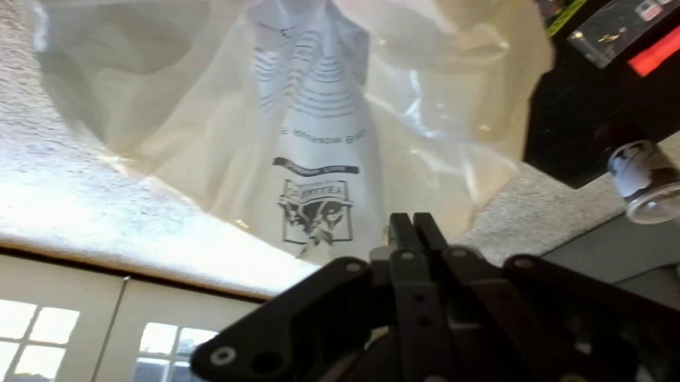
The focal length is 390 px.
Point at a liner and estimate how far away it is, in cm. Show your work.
Position in the image: (440, 132)
Edge pixels: (74, 132), (526, 132)
Size in pixels = 526 - 74 = 452 px
Real size ~ 21.3 cm
Distance from the camera = focal length * real size / size in pixels = 390 * 21.3 / 452 = 18.4 cm
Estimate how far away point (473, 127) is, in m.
0.17
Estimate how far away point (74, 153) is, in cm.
128.5
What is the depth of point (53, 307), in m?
1.79
